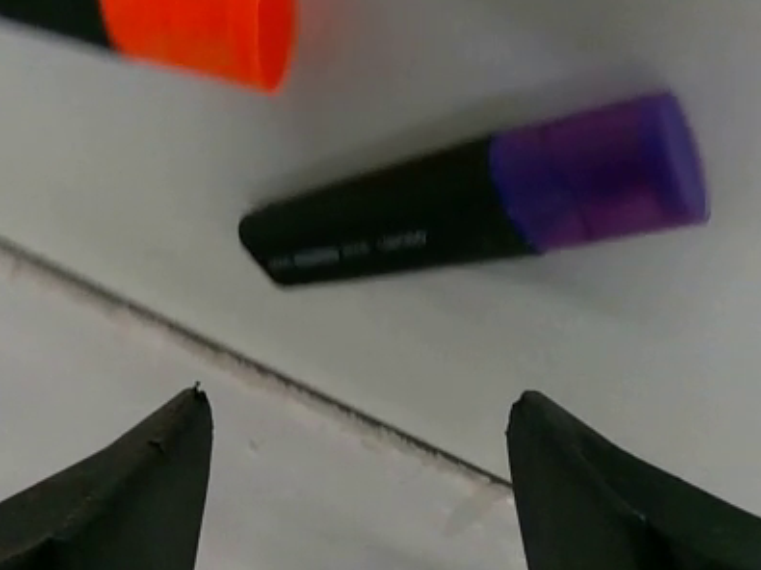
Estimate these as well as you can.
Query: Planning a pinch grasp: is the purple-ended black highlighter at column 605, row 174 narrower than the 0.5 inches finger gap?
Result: No.
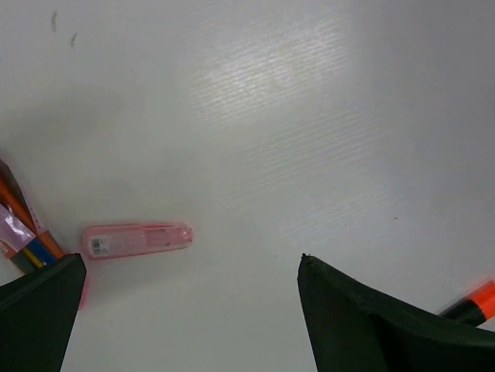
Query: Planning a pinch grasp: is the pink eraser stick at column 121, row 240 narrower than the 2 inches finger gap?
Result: Yes.
